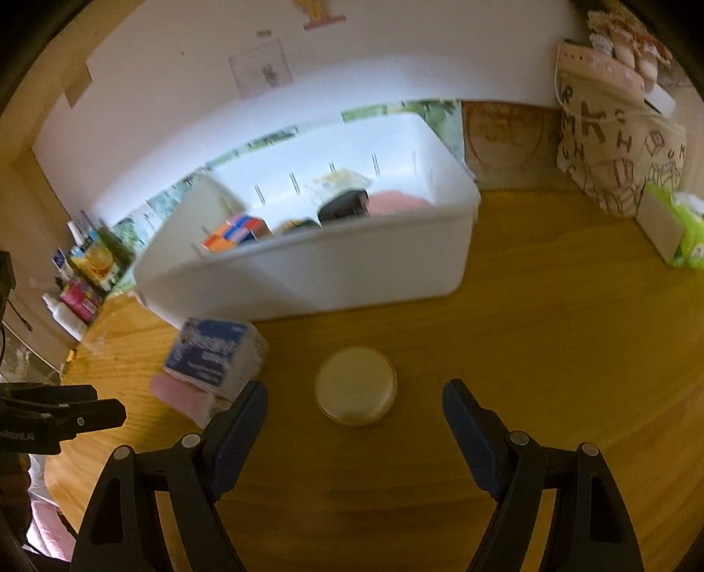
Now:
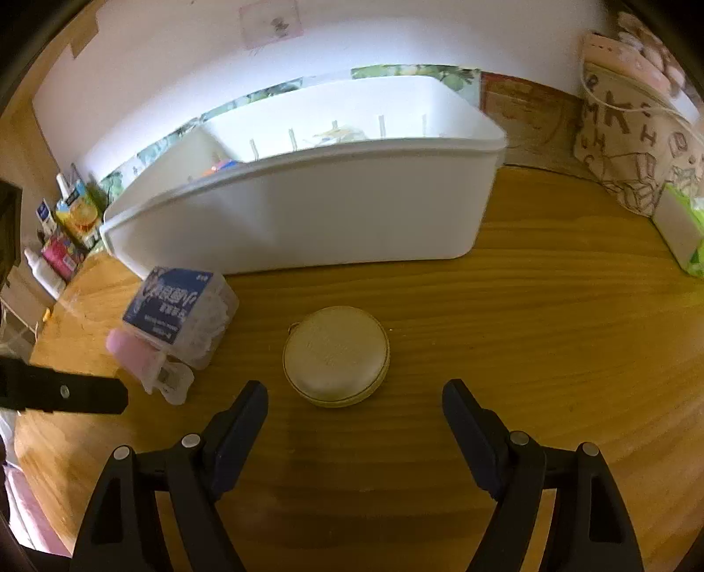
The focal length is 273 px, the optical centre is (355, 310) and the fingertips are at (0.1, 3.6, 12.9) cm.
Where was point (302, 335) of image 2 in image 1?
[326, 372]
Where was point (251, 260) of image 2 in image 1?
[275, 310]
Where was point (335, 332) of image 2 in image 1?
[352, 368]
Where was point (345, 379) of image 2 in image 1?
[363, 403]
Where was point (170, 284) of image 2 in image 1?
[208, 335]
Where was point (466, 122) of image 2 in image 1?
[448, 171]
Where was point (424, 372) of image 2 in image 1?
[427, 392]
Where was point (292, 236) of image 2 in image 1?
[309, 291]
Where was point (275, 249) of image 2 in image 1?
[294, 302]
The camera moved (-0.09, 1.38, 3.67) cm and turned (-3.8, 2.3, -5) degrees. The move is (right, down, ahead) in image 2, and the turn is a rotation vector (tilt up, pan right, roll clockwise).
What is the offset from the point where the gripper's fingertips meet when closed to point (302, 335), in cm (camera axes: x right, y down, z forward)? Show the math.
Match in image 1: (326, 372)
Lens distortion: too large to triangulate
Depth ≈ 13.7 cm
Right of the camera = (x - centre x) × depth / focal length = (302 - 355) × 13.7 / 273 = -2.7 cm
Down from the camera = (y - centre y) × depth / focal length = (335 - 310) × 13.7 / 273 = 1.3 cm
Offset = (right, down, depth) - fingertips = (-2.7, 1.3, 13.7) - (0.1, 3.6, 12.9) = (-2.8, -2.3, 0.8) cm
Would the fingertips close on that exact spot? no
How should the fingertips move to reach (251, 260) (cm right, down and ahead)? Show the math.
Match in image 1: (275, 310)
Lens distortion: too large to triangulate
Depth ≈ 17.6 cm
Right of the camera ≈ -7.3 cm
Down from the camera ≈ -3.5 cm
Offset = (right, down, depth) - fingertips = (-7.3, -3.5, 17.6) - (0.1, 3.6, 12.9) = (-7.4, -7.1, 4.7) cm
Would the fingertips close on that exact spot? no
